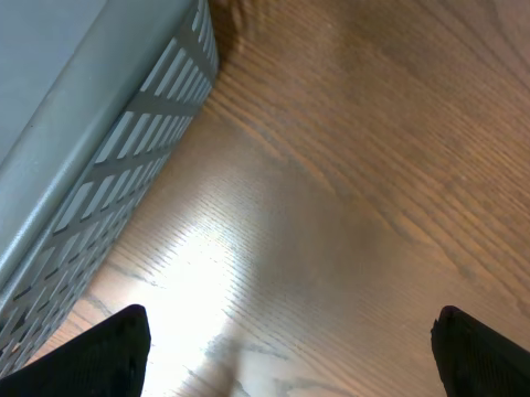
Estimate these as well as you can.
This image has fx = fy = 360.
The forward distance from the fingertips along the gripper's pointing direction to the grey basket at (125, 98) is 4.6 cm.
Taken left-right from the claw, the grey basket is located 5.1 cm to the left.
According to the wrist camera, the grey basket sits relative to the claw's center line at 5.1 cm up.
